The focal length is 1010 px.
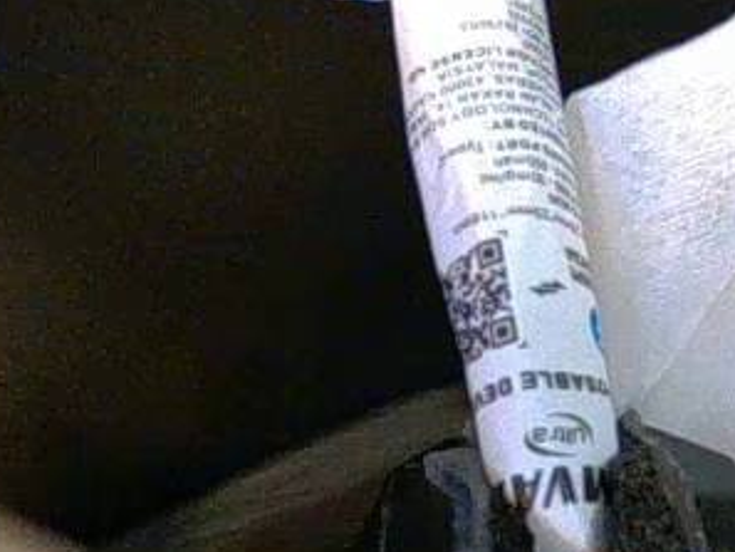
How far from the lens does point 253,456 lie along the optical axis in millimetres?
373

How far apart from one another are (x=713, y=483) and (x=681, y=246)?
0.043 meters

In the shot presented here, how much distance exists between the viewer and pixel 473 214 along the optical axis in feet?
0.323

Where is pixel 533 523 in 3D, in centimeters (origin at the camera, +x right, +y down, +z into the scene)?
(1.4, 2.1, 8.3)

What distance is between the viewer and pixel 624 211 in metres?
0.115

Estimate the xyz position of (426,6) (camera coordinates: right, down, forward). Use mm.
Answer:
(7, -29, 110)

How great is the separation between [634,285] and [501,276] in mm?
26

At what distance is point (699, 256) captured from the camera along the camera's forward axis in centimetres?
11.3

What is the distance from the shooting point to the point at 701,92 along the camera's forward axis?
0.116m

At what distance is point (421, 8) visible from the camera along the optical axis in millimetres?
111

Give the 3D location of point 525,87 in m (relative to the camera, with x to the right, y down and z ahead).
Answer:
(0.016, -0.019, 0.105)

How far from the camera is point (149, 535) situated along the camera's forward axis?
38.2 centimetres

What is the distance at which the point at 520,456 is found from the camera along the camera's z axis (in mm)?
86

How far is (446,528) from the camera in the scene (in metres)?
0.077
